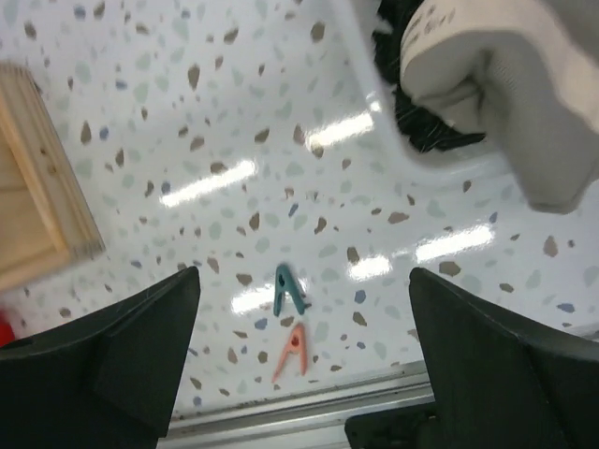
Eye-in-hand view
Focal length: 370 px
Viewed from the camera, which direction does the salmon clip seen at 292,351 move if it trades places with the grey-beige underwear seen at 505,94: left or right? Answer: right
Cutting the photo along a vertical line between the grey-beige underwear seen at 505,94 and the teal clip seen at 288,288, which half, left or right, would the teal clip seen at 288,288 end up in? Answer: left
